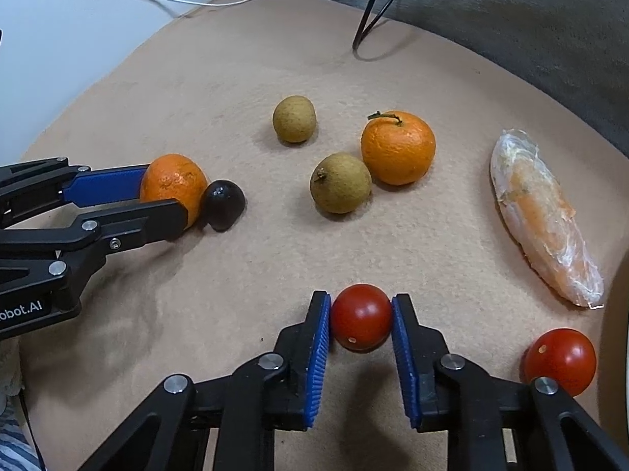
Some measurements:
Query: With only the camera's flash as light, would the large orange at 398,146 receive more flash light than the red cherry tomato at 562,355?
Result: no
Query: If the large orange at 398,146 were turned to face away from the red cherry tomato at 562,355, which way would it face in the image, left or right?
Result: left
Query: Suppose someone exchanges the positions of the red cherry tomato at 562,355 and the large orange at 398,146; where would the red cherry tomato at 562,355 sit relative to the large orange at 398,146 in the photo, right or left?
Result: left
